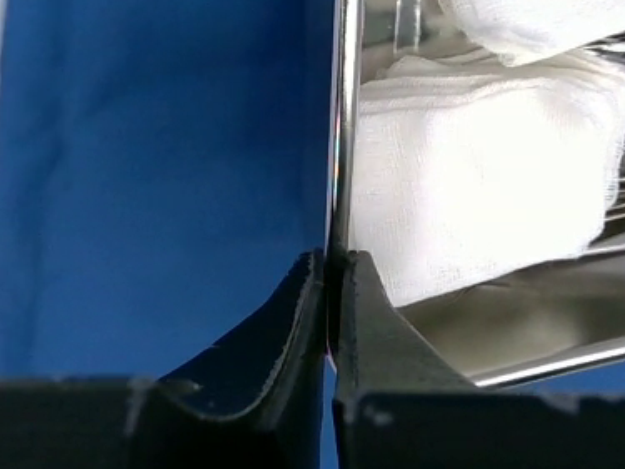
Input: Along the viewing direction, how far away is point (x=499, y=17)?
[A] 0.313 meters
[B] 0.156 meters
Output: B
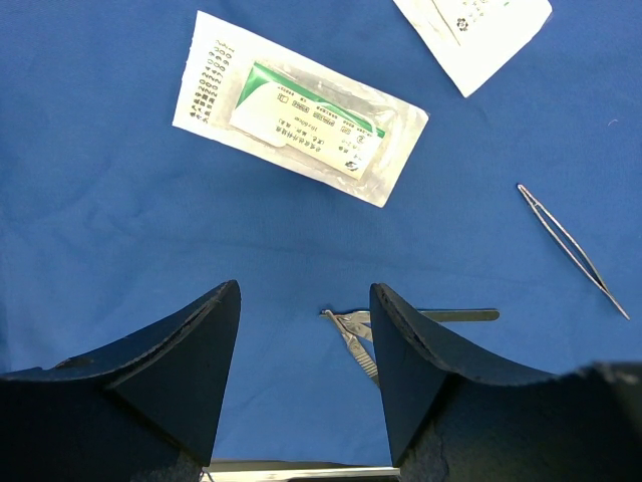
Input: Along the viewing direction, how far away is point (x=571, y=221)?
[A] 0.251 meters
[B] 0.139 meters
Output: A
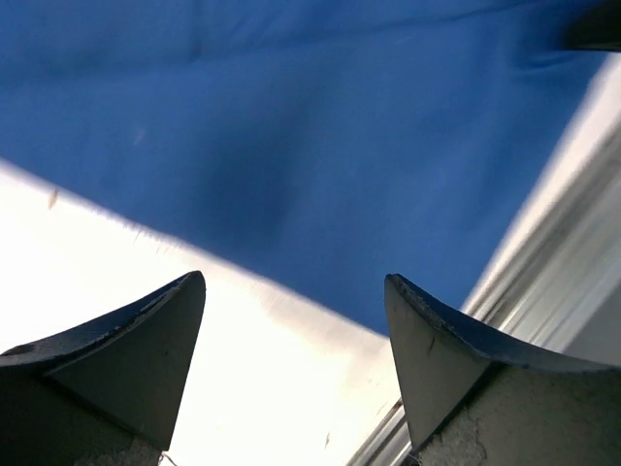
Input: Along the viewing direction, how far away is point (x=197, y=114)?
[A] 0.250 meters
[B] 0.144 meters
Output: A
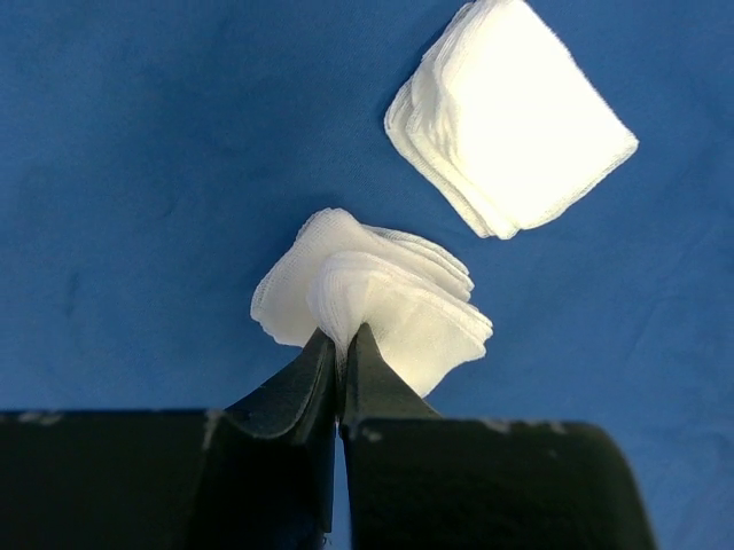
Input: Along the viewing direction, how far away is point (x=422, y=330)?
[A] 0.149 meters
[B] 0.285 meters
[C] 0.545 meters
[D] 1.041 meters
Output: A
